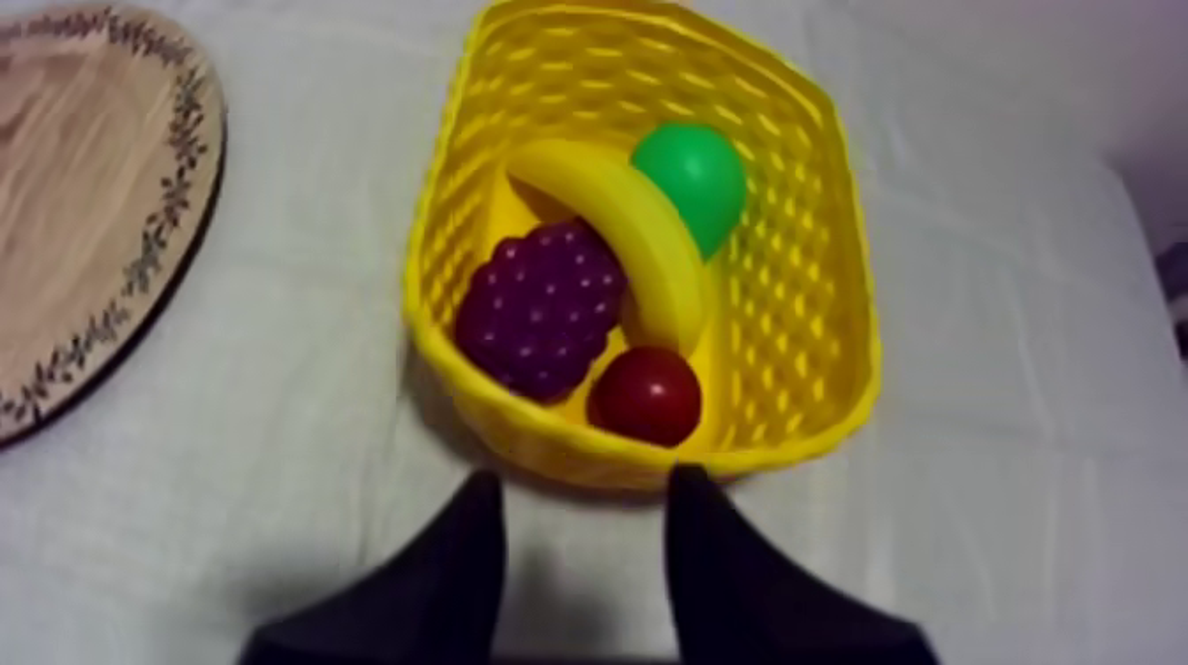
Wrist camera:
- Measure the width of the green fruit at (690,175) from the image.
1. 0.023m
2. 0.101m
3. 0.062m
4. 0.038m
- 3
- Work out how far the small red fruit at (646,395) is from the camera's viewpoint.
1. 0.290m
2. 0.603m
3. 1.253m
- 1
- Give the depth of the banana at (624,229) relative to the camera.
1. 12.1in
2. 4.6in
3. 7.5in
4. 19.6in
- 1
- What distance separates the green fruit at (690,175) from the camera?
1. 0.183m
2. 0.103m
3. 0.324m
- 3
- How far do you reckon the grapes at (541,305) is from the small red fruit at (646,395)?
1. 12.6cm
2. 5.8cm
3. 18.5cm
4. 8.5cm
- 2
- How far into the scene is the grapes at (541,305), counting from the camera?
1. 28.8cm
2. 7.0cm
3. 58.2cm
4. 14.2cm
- 1
